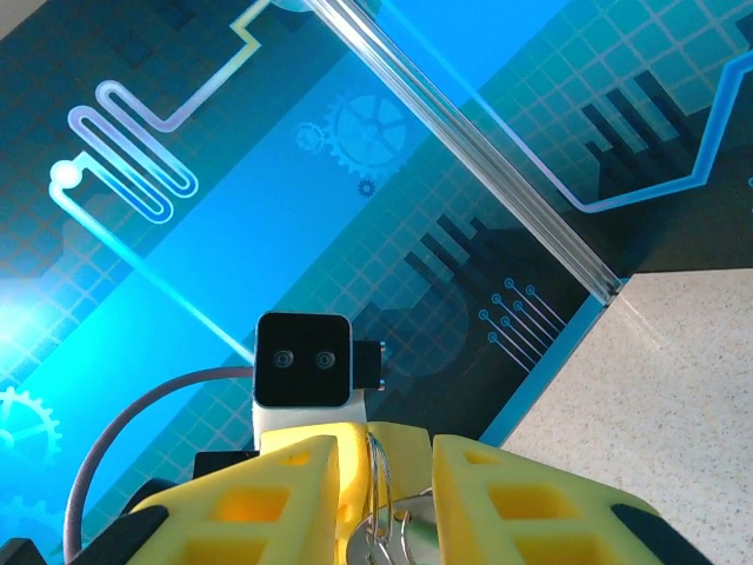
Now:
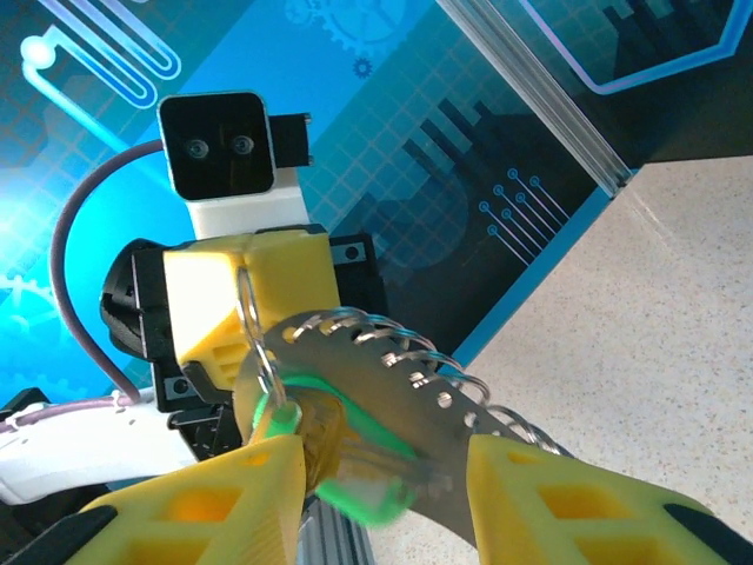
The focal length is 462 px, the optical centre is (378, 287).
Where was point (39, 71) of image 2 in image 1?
[64, 190]
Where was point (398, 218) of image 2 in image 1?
[400, 326]
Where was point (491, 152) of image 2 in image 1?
[487, 263]
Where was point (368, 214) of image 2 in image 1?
[372, 323]
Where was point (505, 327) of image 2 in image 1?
[512, 437]
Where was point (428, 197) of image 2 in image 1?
[430, 306]
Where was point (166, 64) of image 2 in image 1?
[184, 184]
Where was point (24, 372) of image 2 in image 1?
[1, 493]
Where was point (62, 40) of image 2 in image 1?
[91, 164]
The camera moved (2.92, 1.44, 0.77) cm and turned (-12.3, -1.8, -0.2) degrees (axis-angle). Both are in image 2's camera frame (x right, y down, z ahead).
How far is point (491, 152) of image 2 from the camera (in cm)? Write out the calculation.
In image 1: (487, 263)
Lens distortion: small
Corrected for the turn = (487, 263) rotated by (12.3, 1.8, 0.2) degrees = (507, 161)
Disparity in x = 507 - 491 = 16 px
Pixels from centre = 507 - 378 = 129 px
Depth = (focal length * move right - pixels from centre * move ahead) / disparity = (462 * 2.92 - 129 * 0.77) / 16 = (1349.04 - 99.33) / 16 = 1249.71 / 16 = 78.1 cm
